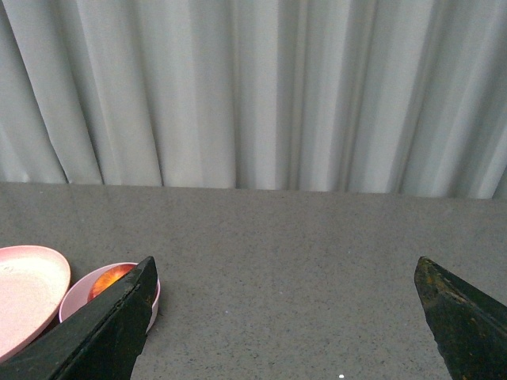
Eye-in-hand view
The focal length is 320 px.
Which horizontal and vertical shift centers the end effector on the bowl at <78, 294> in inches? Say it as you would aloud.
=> left by nine inches, down by ten inches
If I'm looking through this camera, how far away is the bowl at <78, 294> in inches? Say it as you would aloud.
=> sixteen inches
